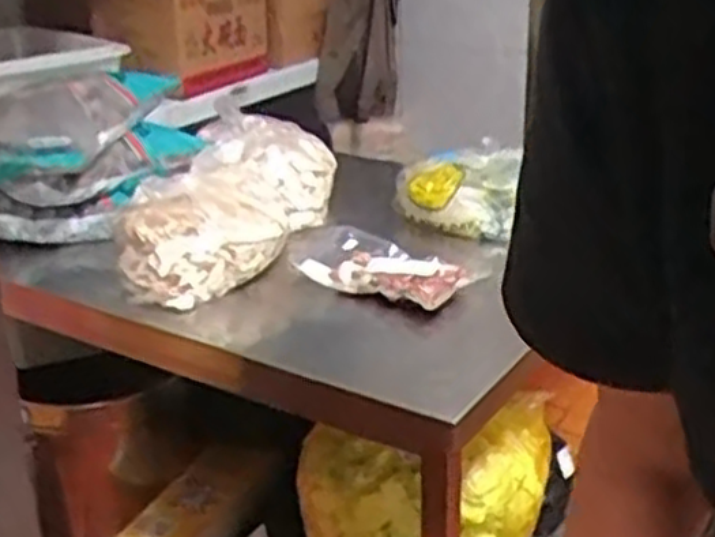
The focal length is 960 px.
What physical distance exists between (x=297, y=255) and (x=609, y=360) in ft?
3.755

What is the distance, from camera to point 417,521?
133.3 centimetres

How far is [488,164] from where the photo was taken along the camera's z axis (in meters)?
1.770

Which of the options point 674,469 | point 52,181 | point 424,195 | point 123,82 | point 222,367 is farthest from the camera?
point 123,82

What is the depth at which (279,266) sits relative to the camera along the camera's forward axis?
1.529m

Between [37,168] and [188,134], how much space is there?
0.367 metres

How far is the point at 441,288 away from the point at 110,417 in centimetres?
68.4

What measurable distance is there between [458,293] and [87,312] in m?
0.515

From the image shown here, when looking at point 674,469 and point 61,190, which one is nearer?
point 674,469

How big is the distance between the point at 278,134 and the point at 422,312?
2.341 ft

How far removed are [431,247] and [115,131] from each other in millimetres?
621

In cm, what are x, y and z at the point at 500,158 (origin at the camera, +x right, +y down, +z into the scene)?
(26.7, -20.5, 179.4)

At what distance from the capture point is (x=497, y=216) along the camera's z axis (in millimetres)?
1698

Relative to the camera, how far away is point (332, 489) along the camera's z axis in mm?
1429

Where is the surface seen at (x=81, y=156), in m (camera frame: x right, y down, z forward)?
(-0.464, -0.189, 1.637)

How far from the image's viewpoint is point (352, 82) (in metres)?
2.917

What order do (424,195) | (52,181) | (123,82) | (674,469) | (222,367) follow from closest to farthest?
(674,469) < (222,367) < (52,181) < (424,195) < (123,82)

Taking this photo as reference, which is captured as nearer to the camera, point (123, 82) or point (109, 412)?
point (109, 412)

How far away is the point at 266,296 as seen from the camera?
1494 millimetres

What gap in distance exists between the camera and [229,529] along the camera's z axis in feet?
5.589

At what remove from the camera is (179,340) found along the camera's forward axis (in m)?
1.295

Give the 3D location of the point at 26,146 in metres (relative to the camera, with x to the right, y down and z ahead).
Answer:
(-0.504, -0.186, 1.488)

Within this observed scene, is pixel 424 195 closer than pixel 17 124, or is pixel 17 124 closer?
pixel 17 124
